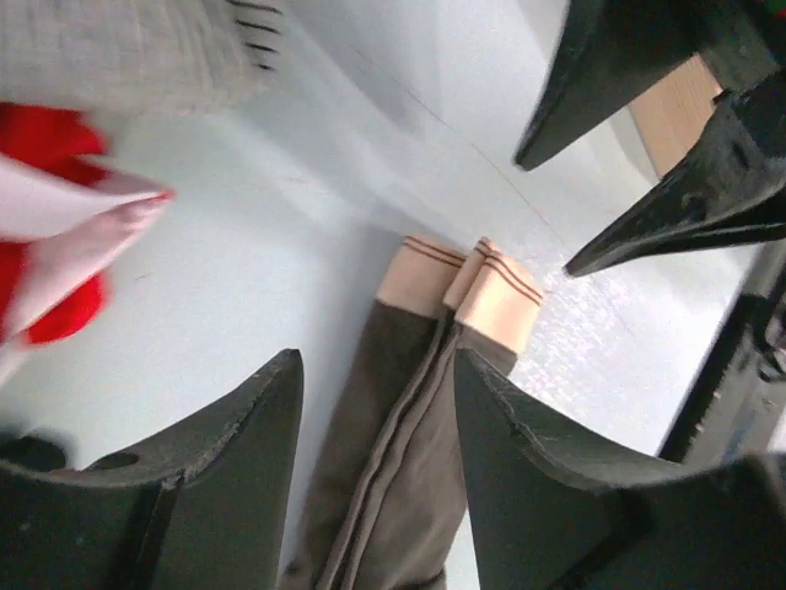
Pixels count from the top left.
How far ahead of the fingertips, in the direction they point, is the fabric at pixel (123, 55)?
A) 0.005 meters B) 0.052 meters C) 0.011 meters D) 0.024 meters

B

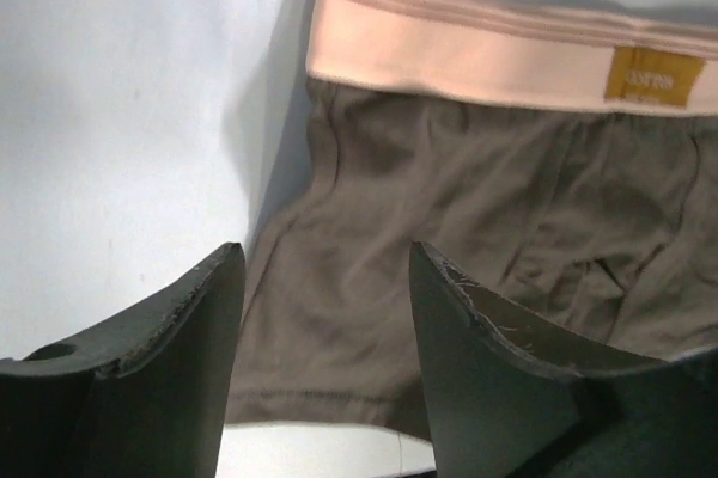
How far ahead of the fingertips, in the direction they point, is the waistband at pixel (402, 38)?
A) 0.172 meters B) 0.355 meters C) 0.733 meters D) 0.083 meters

D

